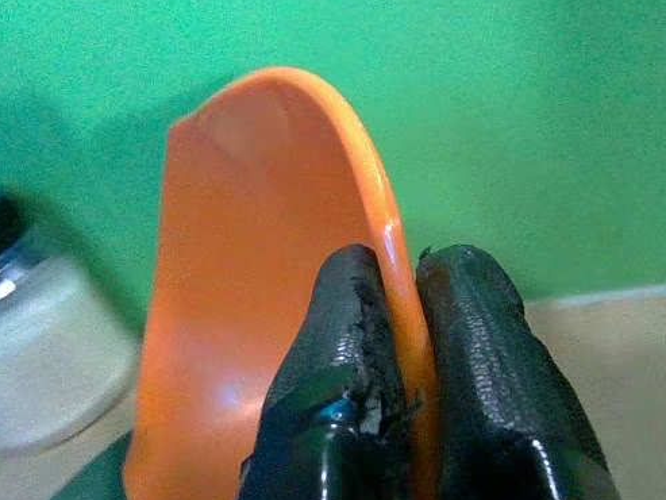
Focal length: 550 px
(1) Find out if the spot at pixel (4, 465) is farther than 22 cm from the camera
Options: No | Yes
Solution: Yes
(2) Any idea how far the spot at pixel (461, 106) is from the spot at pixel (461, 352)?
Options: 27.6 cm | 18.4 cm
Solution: 27.6 cm
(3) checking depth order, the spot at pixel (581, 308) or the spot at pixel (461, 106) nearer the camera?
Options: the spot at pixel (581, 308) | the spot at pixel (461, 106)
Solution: the spot at pixel (461, 106)
